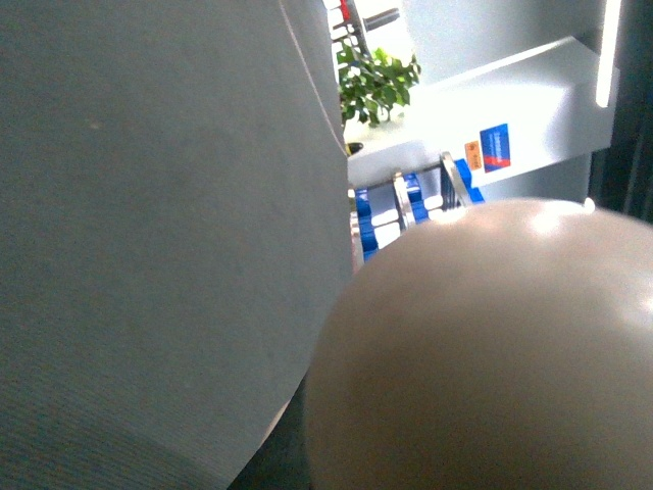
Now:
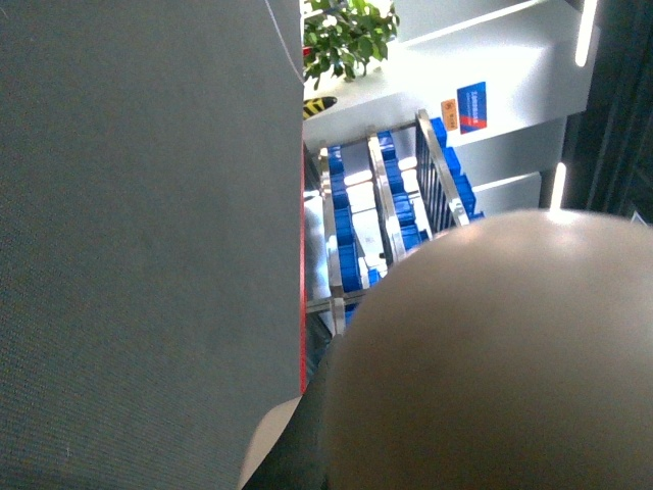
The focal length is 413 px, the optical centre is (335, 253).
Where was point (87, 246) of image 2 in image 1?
[250, 380]
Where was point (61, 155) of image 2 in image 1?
[231, 311]
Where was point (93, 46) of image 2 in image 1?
[235, 209]
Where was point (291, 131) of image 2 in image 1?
[343, 208]
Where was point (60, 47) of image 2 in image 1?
[222, 221]
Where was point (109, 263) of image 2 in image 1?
[262, 390]
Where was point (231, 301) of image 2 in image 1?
hidden
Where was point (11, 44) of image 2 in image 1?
[202, 235]
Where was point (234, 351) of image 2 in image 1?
hidden
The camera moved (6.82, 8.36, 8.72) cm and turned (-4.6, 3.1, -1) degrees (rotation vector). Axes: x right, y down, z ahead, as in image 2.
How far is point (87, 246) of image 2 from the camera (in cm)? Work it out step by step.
Same point in image 1: (250, 380)
Lens distortion: small
Without the rotation = (250, 380) rotated by (4.6, -3.1, 1) degrees = (227, 344)
Parallax in x = 227 - 87 = 140 px
Pixels from centre = 227 - 335 = -108 px
Depth = (focal length × move right - pixels from centre × move ahead) / parallax = (413 × 6.82 - (-108) × 8.72) / 140 = (2816.66 - (-941.76)) / 140 = 3758.42 / 140 = 26.8 cm
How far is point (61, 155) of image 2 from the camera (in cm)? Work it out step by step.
Same point in image 1: (231, 311)
Lens distortion: small
Without the rotation = (231, 311) rotated by (4.6, -3.1, 1) degrees = (207, 276)
Parallax in x = 207 - 61 = 146 px
Pixels from centre = 207 - 335 = -128 px
Depth = (focal length × move right - pixels from centre × move ahead) / parallax = (413 × 6.82 - (-128) × 8.72) / 146 = (2816.66 - (-1116.16)) / 146 = 3932.82 / 146 = 26.9 cm
